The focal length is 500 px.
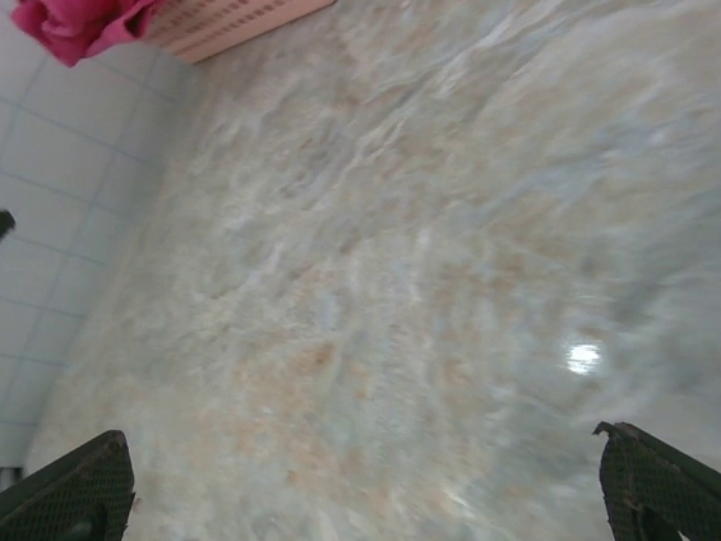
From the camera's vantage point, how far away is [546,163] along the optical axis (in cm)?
20.2

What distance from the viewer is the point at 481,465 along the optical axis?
0.182 m

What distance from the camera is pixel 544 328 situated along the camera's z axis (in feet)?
0.596

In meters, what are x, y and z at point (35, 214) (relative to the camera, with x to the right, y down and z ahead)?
(-0.368, -0.063, 0.559)

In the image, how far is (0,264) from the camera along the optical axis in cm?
55.0

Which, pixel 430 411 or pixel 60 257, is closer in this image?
pixel 430 411

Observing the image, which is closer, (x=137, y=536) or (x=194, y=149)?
(x=137, y=536)

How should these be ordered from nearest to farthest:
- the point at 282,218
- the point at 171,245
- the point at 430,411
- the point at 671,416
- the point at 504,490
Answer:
the point at 671,416, the point at 504,490, the point at 430,411, the point at 282,218, the point at 171,245

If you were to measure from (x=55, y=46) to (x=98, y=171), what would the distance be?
0.193 m

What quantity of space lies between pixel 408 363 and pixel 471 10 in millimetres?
186

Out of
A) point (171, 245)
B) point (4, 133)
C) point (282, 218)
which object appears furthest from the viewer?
point (4, 133)

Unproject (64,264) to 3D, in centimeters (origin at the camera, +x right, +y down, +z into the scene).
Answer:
(-35.2, -0.7, 58.9)

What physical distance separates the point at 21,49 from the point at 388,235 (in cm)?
50.2

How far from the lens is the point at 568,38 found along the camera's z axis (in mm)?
213

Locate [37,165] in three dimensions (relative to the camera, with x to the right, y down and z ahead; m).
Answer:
(-0.359, -0.117, 0.550)

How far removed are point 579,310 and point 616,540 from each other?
0.097 m

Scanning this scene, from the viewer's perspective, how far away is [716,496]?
2.57 inches

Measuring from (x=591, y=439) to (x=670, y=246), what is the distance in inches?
2.63

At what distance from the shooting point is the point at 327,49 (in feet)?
1.171

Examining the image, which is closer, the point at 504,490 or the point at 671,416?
the point at 671,416

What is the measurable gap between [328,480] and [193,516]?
119 millimetres

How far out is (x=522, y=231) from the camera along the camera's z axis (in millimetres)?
200

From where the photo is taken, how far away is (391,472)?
0.208 m
